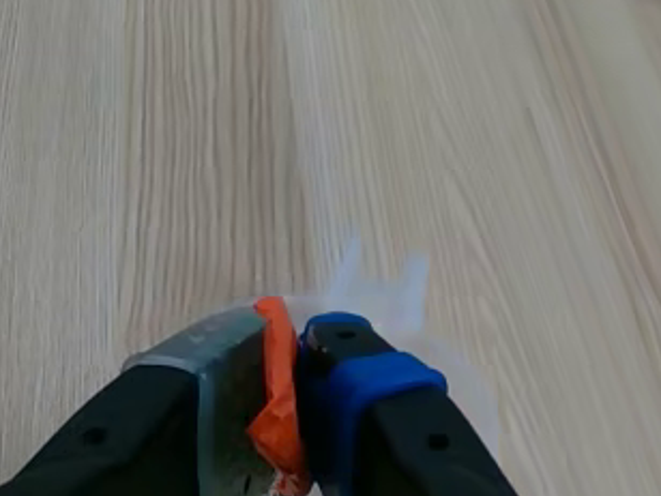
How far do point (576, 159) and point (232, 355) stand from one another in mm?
386

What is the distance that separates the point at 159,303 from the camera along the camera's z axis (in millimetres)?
338

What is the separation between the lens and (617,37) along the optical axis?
0.55 m

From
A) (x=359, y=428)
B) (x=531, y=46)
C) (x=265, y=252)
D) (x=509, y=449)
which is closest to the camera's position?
(x=359, y=428)

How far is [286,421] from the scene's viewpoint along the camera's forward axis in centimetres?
11.6

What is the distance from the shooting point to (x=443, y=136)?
17.55 inches

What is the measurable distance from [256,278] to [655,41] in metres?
0.35

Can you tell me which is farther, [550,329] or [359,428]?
[550,329]

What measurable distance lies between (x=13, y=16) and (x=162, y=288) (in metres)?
0.17

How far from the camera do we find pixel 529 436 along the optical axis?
34.3cm

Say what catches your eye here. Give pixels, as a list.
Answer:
- beaker (365, 295)

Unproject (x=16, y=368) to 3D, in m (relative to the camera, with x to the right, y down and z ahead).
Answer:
(-0.113, 0.044, 0.305)

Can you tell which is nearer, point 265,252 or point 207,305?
point 207,305

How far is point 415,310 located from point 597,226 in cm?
12.8

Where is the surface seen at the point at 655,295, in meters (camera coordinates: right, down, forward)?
(0.164, 0.024, 0.416)

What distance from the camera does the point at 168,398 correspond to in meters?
0.10

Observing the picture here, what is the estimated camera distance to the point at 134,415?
93mm

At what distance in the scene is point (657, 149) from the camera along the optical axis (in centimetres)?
49.1
